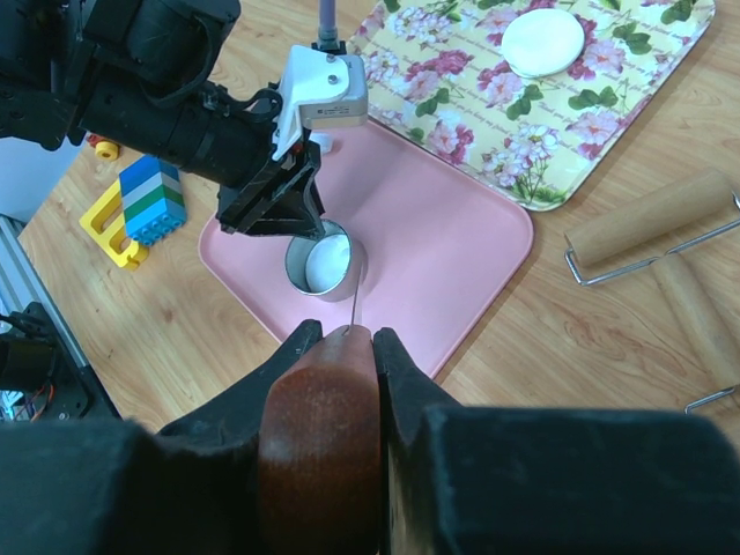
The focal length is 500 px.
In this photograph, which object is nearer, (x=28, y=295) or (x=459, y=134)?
(x=459, y=134)

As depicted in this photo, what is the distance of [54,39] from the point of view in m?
0.271

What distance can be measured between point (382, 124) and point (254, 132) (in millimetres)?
189

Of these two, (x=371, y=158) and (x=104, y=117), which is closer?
(x=104, y=117)

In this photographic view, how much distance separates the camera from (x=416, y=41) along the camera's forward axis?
19.75 inches

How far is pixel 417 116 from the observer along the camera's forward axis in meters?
0.477

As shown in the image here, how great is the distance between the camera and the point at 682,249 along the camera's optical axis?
34.0 cm

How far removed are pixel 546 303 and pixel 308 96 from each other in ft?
0.758

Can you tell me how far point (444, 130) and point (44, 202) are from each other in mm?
611

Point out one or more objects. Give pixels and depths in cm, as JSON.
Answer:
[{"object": "floral tray", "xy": [623, 104], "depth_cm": 39.4}]

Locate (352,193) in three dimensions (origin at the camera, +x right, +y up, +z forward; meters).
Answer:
(-0.017, 0.082, 0.485)

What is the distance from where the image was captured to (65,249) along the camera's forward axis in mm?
670

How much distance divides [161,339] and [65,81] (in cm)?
33.8

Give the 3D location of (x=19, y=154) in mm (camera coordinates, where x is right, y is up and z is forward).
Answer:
(-523, 184, 730)

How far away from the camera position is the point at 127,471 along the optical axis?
3.9 cm

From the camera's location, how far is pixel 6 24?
24.3cm

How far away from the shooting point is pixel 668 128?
14.83 inches

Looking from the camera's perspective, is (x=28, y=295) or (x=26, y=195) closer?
(x=28, y=295)
